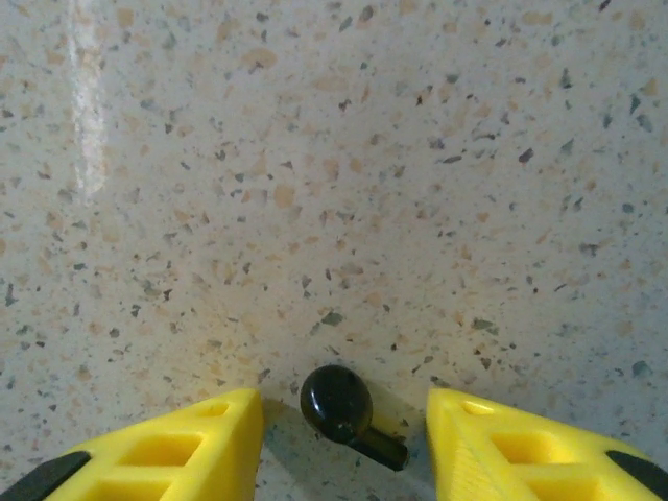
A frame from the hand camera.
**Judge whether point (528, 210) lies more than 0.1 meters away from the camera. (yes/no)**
no

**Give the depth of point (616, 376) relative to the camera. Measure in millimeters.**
roughly 89 millimeters

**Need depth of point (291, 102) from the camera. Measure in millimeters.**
roughly 72 millimeters

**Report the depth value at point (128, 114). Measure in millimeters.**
roughly 73 millimeters

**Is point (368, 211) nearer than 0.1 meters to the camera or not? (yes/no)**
yes

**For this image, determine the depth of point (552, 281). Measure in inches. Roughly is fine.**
roughly 3 inches

